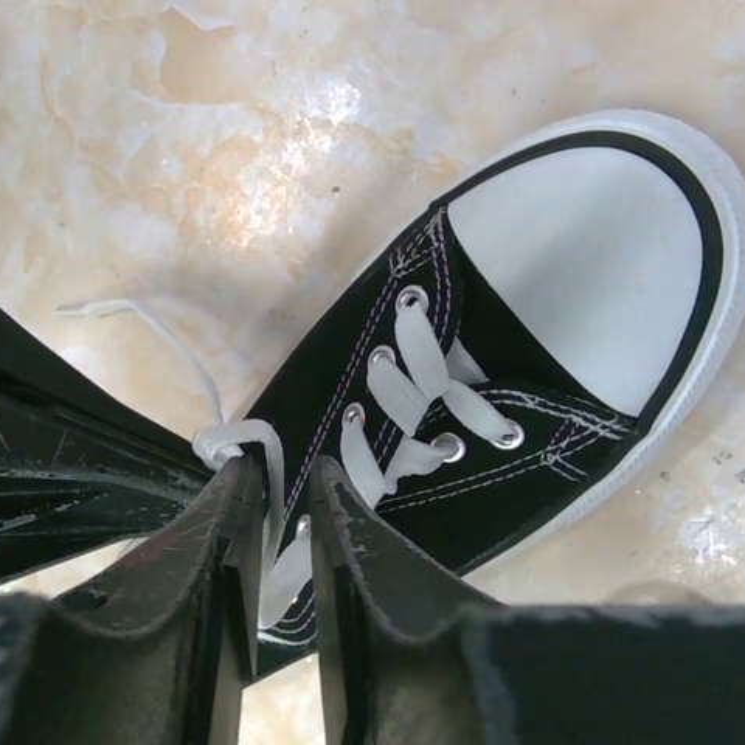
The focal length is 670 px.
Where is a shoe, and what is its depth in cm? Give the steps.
Pixel: (494, 379)
Edge pixels: (362, 272), (584, 512)
Apparent size = sqrt((584 - 362)^2 + (512 - 272)^2) = 327 px
Real size: about 8.7 cm
Distance from the camera = focal length * real size / apparent size = 670 * 8.7 / 327 = 17.8 cm
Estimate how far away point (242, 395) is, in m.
0.241
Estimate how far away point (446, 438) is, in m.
0.179
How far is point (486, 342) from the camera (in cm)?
16.5
